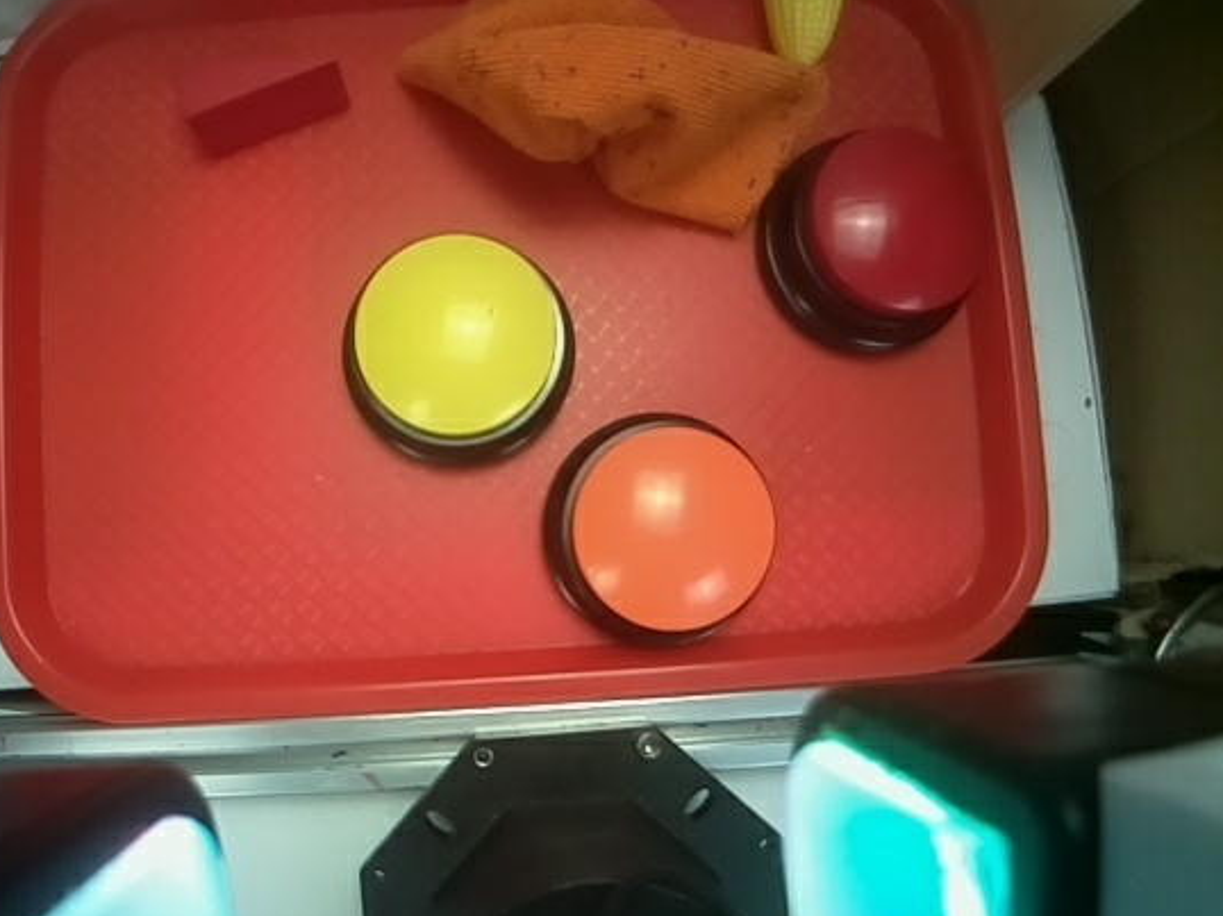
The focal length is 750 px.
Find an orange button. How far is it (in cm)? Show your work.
Location: (662, 523)
Edge pixels: (581, 451), (740, 610)
Size in the image = sqrt((740 - 581)**2 + (610 - 451)**2) = 225 px
Actual size ~ 7.7 cm
Depth = focal length * actual size / size in the image = 750 * 7.7 / 225 = 25.7 cm
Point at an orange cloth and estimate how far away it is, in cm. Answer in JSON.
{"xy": [617, 85], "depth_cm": 22.4}
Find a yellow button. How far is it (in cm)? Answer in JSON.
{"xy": [460, 339], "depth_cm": 25.2}
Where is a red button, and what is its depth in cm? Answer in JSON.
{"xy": [876, 228], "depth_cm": 25.6}
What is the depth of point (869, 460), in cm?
28.5
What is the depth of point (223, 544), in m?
0.29
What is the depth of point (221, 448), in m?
0.29
